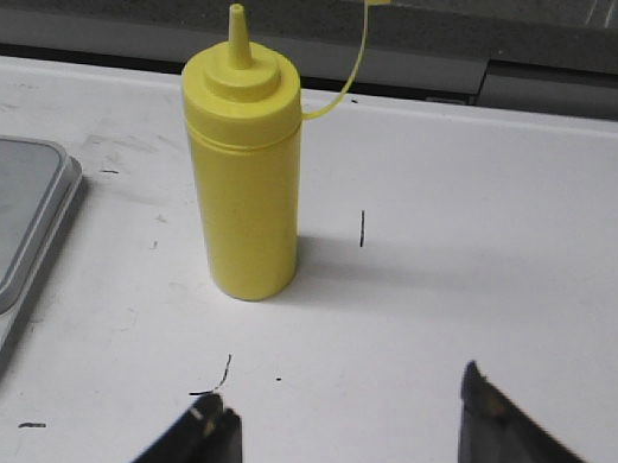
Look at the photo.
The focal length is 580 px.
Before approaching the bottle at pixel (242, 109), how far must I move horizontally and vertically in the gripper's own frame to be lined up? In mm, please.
You'd move 50 mm left and 44 mm up.
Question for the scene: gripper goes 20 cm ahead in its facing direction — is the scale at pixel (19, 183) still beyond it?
yes
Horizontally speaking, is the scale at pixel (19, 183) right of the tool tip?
no
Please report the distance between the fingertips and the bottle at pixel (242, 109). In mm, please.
Around 208 mm, I'd say.
